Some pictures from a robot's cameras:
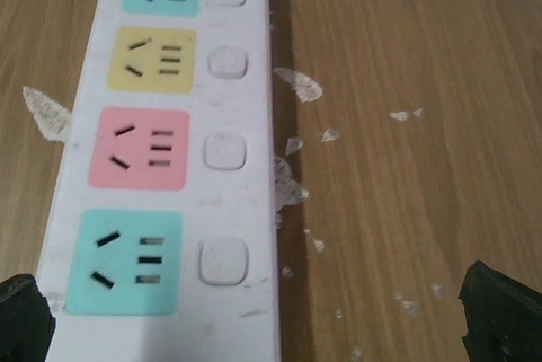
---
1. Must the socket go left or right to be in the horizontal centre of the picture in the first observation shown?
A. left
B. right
B
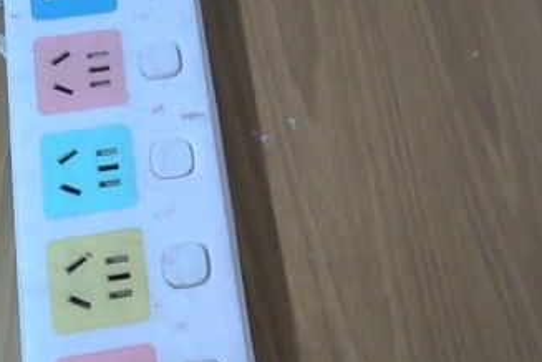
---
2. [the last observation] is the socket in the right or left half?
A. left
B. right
A
